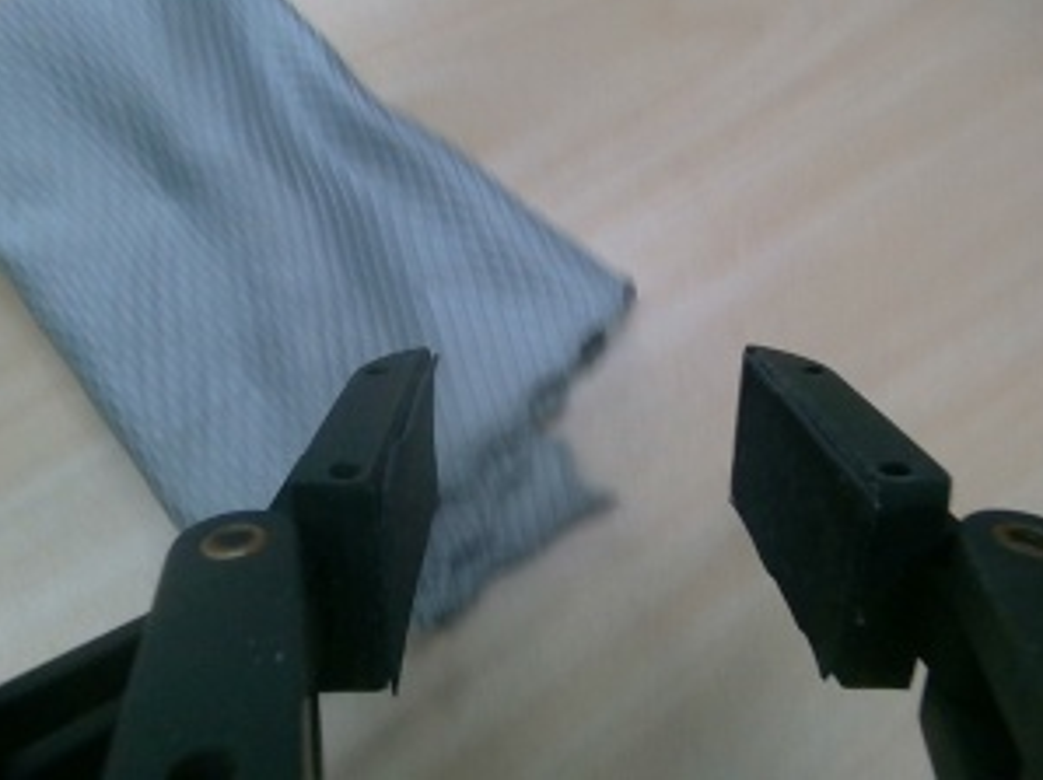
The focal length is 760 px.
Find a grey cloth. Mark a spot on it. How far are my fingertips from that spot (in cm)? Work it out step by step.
Where the fingertips would meet: at (579, 410), depth ≈ 11.4 cm
Grey cloth: at (239, 229), depth ≈ 14.8 cm
Forward = object depth - fingertip depth = 14.8 - 11.4 = 3.4 cm
Right of the fingertips ≈ -6.3 cm
Down from the fingertips ≈ -3.3 cm
Straight-line distance = sqrt(forward^2 + right^2 + down^2) = sqrt(3.4^2 + (-6.3)^2 + (-3.3)^2) = 7.9 cm
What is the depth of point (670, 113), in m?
0.17
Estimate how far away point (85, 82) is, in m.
0.16
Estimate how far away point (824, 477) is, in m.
0.08
